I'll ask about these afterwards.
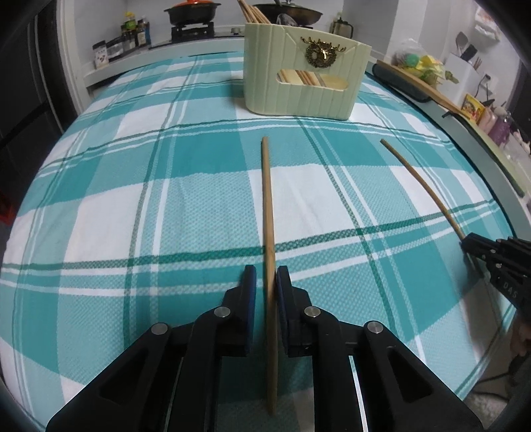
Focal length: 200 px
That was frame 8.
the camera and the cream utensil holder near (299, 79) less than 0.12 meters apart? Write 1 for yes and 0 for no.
0
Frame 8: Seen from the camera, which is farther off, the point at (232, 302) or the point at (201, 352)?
the point at (232, 302)
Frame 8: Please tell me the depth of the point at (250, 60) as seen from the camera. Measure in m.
0.191 meters
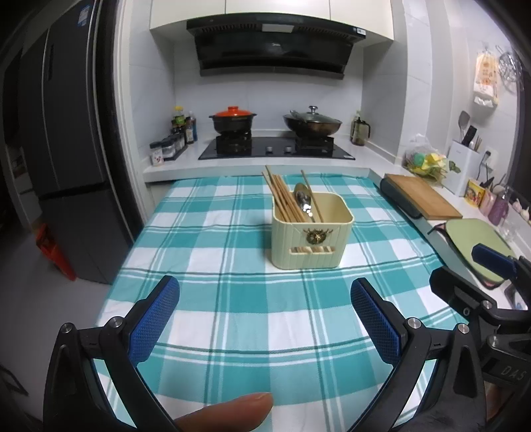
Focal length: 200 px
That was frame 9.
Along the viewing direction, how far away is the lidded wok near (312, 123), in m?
0.881 meters
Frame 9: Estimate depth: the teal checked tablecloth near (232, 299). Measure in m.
0.369 meters
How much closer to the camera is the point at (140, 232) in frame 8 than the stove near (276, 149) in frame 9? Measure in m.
0.838 meters
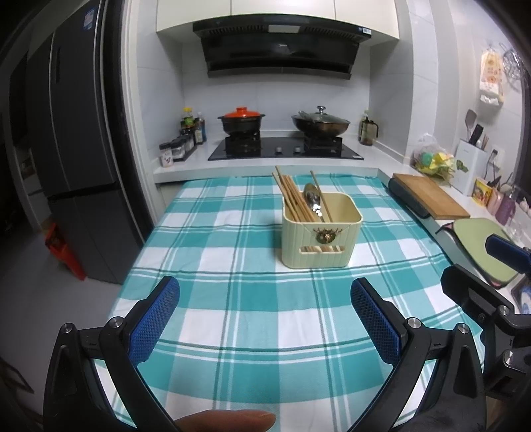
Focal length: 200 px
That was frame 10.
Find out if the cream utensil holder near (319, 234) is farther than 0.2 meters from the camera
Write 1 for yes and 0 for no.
1
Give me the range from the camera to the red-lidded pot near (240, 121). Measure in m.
0.920 meters
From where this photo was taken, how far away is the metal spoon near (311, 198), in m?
0.455 meters
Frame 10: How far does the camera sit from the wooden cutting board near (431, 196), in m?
0.541 meters
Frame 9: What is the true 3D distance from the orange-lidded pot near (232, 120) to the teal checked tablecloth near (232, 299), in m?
0.839 meters
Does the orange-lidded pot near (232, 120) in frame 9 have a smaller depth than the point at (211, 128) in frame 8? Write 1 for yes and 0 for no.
0
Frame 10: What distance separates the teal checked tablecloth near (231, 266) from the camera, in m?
0.447 meters
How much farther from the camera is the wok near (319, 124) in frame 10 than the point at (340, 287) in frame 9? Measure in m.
0.494 meters
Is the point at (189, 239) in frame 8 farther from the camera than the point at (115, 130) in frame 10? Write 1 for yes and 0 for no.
0
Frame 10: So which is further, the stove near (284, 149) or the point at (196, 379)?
the stove near (284, 149)
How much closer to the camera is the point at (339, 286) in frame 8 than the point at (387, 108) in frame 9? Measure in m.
0.754 meters
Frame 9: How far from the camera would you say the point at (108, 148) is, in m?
0.627 meters
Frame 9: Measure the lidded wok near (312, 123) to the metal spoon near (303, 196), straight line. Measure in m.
0.608 meters
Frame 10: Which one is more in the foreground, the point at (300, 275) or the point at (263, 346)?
the point at (263, 346)
